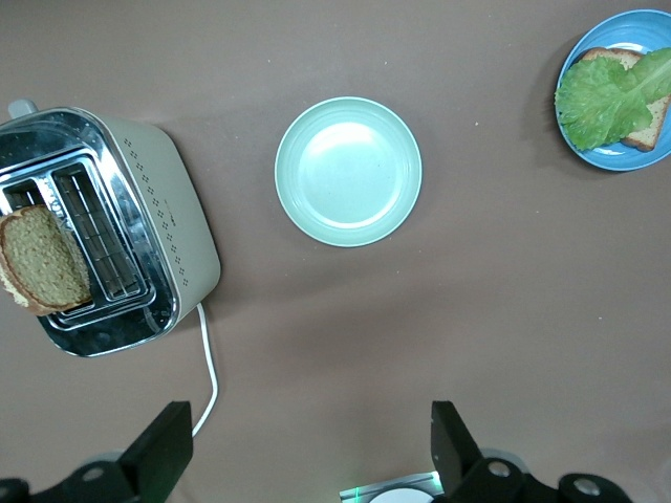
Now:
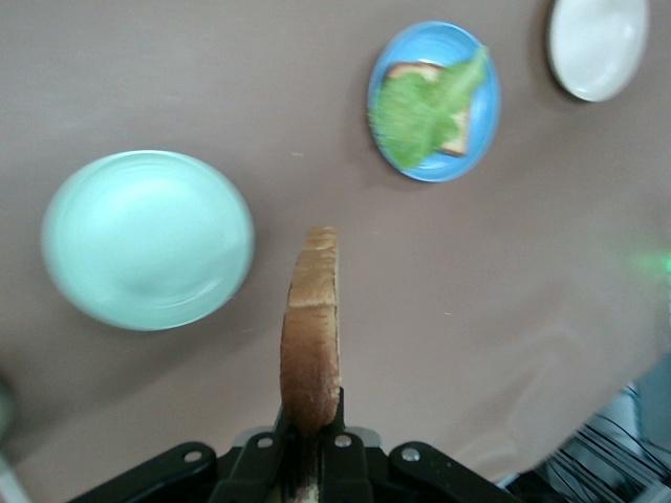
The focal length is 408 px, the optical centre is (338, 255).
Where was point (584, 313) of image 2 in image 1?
out of view
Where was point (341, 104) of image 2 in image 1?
[527, 84]
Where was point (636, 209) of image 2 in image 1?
out of view
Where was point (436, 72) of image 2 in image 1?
[635, 59]
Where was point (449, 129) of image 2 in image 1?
[639, 117]
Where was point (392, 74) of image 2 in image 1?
[585, 58]
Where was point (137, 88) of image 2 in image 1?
[362, 52]
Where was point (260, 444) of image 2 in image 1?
on the gripper
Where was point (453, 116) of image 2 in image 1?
[647, 105]
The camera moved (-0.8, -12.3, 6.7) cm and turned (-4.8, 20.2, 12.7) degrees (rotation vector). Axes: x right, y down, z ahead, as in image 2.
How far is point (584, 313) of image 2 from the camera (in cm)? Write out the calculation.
In image 1: out of view, so can't triangulate
Depth ≈ 80.4 cm
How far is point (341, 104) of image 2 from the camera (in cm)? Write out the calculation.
In image 1: (527, 84)
Lens distortion: small
Without the rotation = (527, 84) rotated by (4.8, -20.2, -12.7) degrees = (333, 36)
Shift in y = 36 − 104 = -68 px
Pixels from centre = 36 − 255 = -219 px
Depth = (focal length × move down − pixels from centre × move ahead) ÷ shift = (408 × (-12.3) − (-219) × 6.7) ÷ (-68) = (-5018.4 − (-1467.3)) ÷ (-68) = -3551.1 ÷ (-68) = 52.2 cm
